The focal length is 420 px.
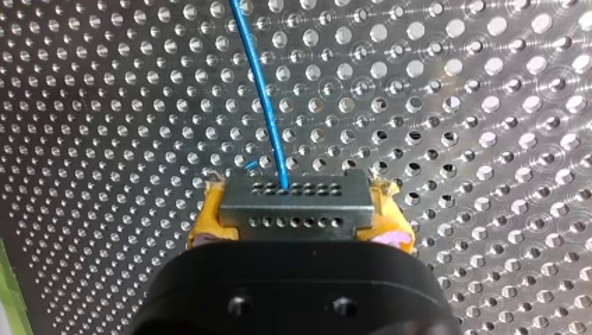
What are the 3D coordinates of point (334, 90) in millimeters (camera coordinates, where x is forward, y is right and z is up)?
(259, 24, 51)

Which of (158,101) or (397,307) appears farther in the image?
(158,101)

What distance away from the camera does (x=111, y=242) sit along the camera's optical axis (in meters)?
0.389

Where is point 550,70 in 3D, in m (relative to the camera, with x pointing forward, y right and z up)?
(0.215, 0.131, 0.052)

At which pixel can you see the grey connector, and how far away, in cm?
(293,201), 12.0 cm

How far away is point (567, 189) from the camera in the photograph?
23.4 cm

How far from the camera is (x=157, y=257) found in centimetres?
37.6

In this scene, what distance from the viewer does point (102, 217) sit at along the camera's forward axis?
38.0 centimetres

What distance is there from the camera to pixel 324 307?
7.4 centimetres

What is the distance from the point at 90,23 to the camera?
0.302m

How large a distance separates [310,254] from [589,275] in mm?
241

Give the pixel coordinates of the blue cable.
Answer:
(261, 90)

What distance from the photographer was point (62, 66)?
32.6cm

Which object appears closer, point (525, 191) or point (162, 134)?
point (525, 191)

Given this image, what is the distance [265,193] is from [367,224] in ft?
0.102

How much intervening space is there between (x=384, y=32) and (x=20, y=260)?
447 mm

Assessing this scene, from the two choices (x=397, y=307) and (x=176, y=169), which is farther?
(x=176, y=169)

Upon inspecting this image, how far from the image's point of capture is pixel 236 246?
0.286 ft

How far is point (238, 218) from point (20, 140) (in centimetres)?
34.8
